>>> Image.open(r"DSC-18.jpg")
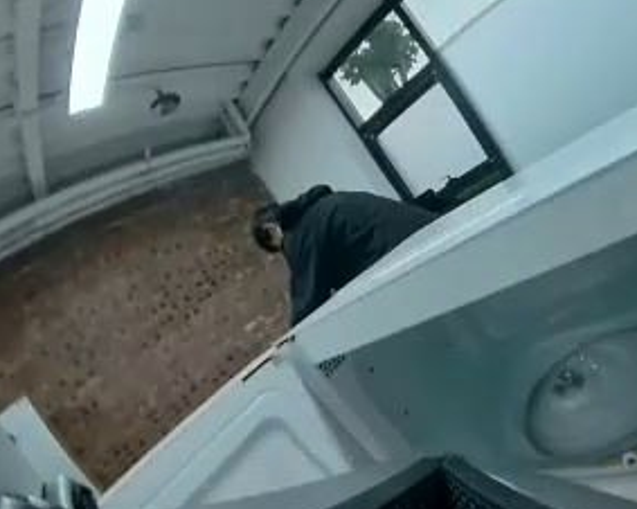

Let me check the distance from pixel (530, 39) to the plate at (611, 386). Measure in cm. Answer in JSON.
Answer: {"estimate_cm": 252.0}
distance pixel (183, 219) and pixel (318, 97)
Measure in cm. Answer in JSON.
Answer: {"estimate_cm": 152.3}
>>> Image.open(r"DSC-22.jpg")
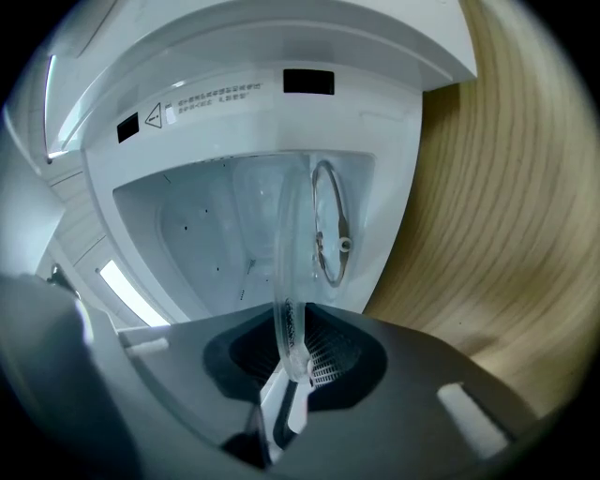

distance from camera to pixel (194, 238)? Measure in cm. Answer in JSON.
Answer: {"estimate_cm": 18.8}
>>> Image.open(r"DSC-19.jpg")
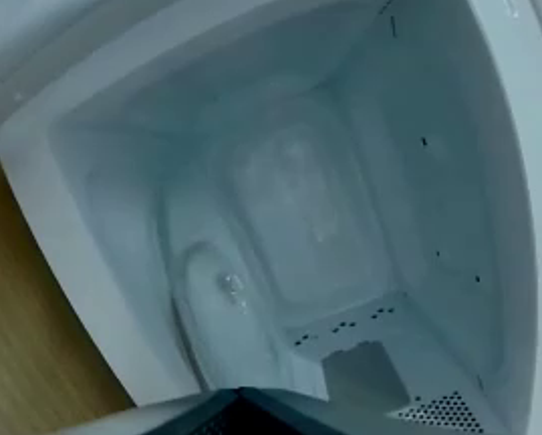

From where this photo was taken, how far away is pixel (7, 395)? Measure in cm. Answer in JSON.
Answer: {"estimate_cm": 8.0}
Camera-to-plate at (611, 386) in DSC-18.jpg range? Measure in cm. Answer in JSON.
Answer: {"estimate_cm": 21.2}
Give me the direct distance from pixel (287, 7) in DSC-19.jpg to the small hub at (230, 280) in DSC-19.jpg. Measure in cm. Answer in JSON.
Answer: {"estimate_cm": 23.1}
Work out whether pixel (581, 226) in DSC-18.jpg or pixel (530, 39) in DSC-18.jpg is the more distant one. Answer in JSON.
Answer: {"estimate": "pixel (530, 39) in DSC-18.jpg"}
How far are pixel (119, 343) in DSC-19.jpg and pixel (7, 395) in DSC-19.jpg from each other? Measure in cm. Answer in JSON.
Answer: {"estimate_cm": 5.3}
